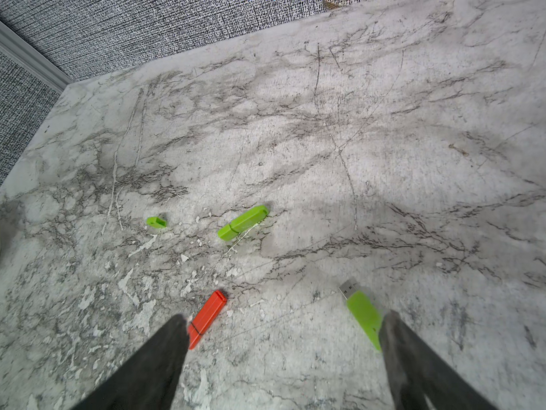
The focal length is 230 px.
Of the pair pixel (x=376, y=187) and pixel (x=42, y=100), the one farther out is pixel (x=42, y=100).
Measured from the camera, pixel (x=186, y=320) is 26.3 centimeters away.
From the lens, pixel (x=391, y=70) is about 29.9 centimeters away.
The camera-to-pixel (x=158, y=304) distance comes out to 28.5 centimeters.
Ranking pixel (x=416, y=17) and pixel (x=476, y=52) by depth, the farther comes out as pixel (x=416, y=17).
